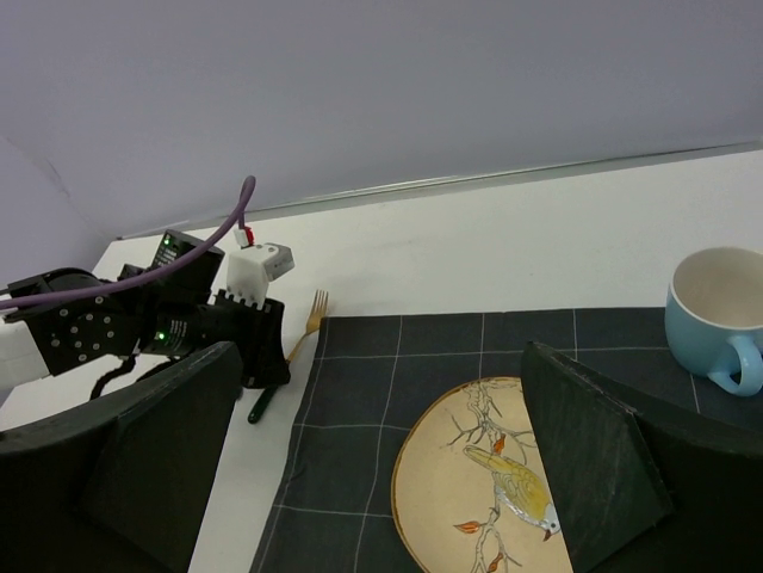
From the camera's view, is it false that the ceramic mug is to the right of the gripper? no
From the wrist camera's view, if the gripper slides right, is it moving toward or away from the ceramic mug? toward
